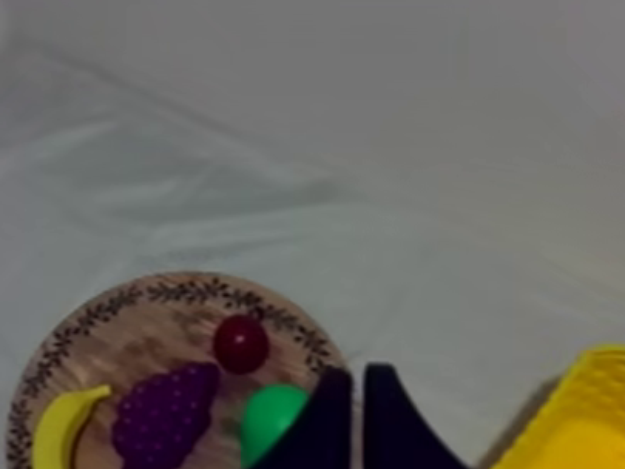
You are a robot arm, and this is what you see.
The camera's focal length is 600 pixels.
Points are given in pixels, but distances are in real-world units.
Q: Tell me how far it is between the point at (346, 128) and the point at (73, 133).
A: From the point at (346, 128) to the point at (73, 133) it is 34.3 cm.
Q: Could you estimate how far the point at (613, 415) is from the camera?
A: In camera coordinates, the point at (613, 415) has a depth of 45.1 cm.
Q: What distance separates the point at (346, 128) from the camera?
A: The estimated depth of the point at (346, 128) from the camera is 61.5 cm.
